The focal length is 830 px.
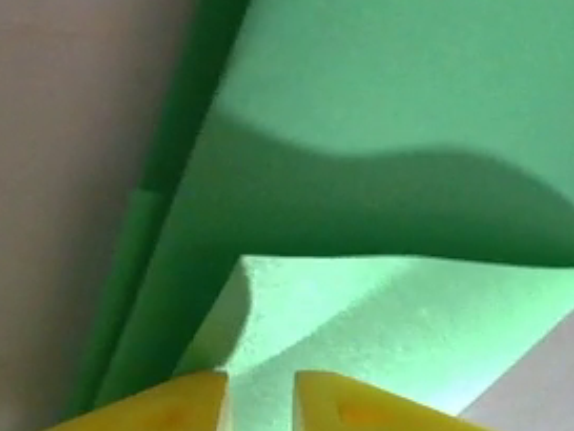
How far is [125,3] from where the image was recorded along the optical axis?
91mm

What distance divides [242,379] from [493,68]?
0.187 feet

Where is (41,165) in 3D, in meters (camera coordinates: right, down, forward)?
(-0.028, -0.006, 0.094)

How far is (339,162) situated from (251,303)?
26 millimetres

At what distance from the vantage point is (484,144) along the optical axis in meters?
0.12

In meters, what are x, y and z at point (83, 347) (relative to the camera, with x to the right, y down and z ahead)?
(-0.026, 0.016, 0.105)

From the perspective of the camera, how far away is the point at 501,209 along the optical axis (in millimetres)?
132

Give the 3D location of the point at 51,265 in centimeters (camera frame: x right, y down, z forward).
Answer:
(-2.8, 0.6, 9.9)

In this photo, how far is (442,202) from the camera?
0.12 m

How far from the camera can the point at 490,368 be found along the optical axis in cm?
13.8

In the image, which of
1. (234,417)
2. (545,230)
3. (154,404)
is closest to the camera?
(154,404)

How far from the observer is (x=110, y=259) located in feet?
0.34

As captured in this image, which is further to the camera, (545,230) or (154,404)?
(545,230)

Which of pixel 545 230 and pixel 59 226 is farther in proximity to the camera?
pixel 545 230

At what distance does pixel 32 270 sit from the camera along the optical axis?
9.8 cm

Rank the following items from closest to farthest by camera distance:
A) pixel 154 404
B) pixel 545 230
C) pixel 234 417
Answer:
pixel 154 404 < pixel 234 417 < pixel 545 230

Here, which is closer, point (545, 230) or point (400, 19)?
point (400, 19)

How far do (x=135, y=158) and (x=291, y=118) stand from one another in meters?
0.02

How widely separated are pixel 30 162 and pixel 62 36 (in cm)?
1.5

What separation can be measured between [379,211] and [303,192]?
0.01 m

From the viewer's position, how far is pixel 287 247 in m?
0.11

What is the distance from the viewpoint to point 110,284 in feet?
0.34
